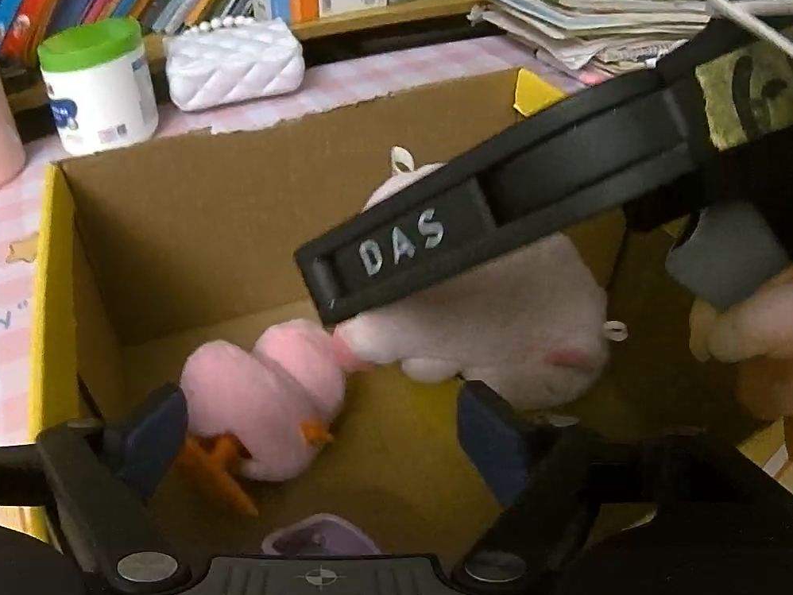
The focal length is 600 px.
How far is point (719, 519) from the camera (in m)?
0.061
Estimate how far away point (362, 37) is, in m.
0.676
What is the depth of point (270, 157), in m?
0.275
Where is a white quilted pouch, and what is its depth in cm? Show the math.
Pixel: (249, 59)
Opposite edges: (166, 75), (301, 49)
Size in pixels = sqrt((301 - 166)^2 + (75 - 49)^2) = 137 px
Actual size ≈ 12.5 cm
Distance = focal length * actual size / size in pixels = 600 * 12.5 / 137 = 54.7 cm
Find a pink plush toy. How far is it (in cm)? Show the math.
Pixel: (262, 410)
Opposite edges: (196, 349), (317, 453)
Size in pixels = sqrt((317 - 196)^2 + (453 - 349)^2) = 160 px
Actual size ≈ 6.5 cm
Distance = focal length * actual size / size in pixels = 600 * 6.5 / 160 = 24.4 cm
